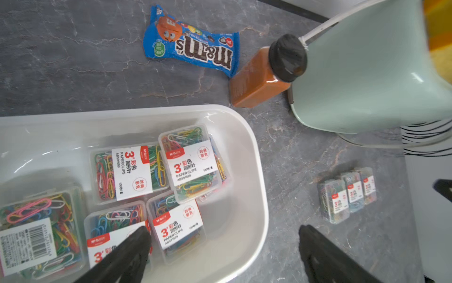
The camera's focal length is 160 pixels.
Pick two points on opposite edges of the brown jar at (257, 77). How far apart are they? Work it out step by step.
True size: about 10.5 cm
Opposite edges: (230, 94), (305, 50)
Size in the image = sqrt((305 - 230)^2 + (94 - 50)^2) = 87 px
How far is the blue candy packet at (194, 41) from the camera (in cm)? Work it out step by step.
True size: about 12.8 cm
Opposite edges: (146, 29), (239, 52)
Size in the image = sqrt((239 - 146)^2 + (52 - 29)^2) = 96 px
Distance from the camera = focal length * true size / size in the image = 160 * 12.8 / 96 = 21.3 cm
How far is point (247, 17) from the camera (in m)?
0.277
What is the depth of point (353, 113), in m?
0.227
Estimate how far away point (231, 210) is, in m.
0.225
